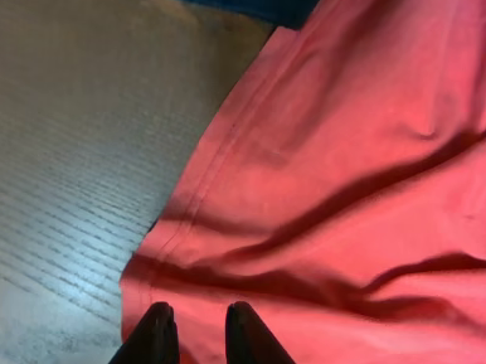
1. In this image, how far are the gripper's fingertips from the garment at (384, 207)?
183 mm
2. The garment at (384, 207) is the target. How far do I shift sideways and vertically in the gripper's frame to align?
right: 108 mm / down: 49 mm
